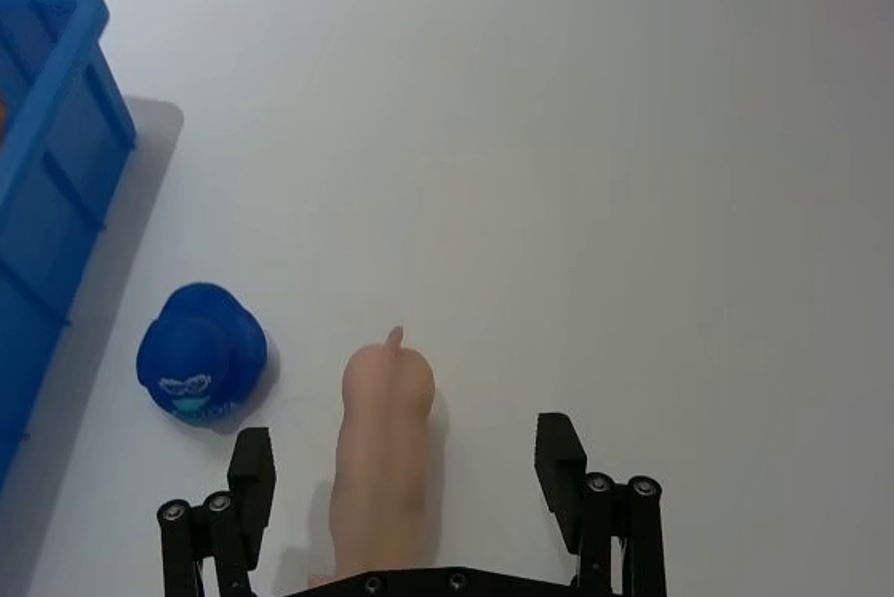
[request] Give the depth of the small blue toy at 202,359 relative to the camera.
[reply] Roughly 206 millimetres.
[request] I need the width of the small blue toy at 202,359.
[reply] Roughly 42 millimetres.
